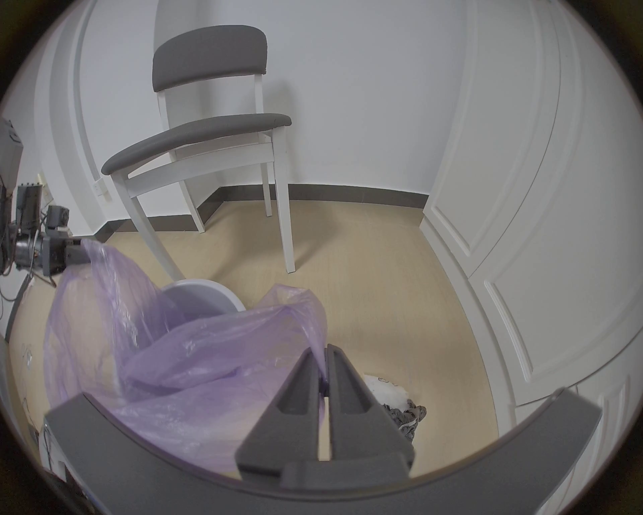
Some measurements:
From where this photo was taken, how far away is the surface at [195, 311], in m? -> About 0.27 meters
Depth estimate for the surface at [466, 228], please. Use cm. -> About 45 centimeters
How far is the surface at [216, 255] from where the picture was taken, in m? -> About 0.60 meters
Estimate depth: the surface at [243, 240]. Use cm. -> About 66 centimeters
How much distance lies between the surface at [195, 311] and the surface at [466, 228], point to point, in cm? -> About 75 centimeters
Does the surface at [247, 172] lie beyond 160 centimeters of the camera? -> No
